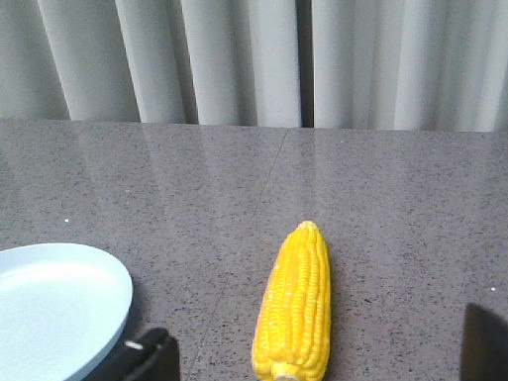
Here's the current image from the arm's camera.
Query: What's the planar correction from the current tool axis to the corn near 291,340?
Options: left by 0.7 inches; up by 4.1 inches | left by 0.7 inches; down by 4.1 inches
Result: left by 0.7 inches; down by 4.1 inches
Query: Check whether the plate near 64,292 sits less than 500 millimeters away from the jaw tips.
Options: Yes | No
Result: Yes
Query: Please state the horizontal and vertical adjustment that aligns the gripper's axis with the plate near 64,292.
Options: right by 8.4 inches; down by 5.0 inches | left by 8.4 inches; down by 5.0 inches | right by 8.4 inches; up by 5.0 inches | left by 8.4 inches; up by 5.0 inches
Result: left by 8.4 inches; down by 5.0 inches
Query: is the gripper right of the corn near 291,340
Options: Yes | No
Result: Yes
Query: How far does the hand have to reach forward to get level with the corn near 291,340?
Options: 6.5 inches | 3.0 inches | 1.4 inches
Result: 6.5 inches
